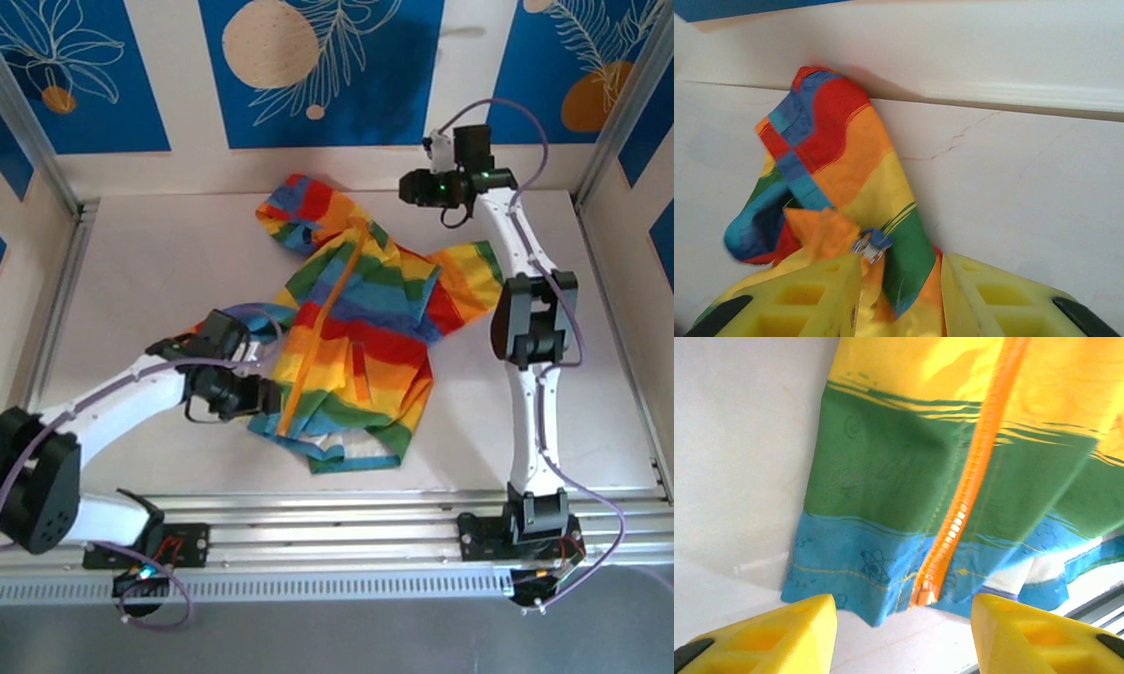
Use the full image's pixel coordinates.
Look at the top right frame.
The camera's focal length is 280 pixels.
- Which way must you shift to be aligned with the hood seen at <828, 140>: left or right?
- Left.
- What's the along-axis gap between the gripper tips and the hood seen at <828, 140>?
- Approximately 8.6 in.
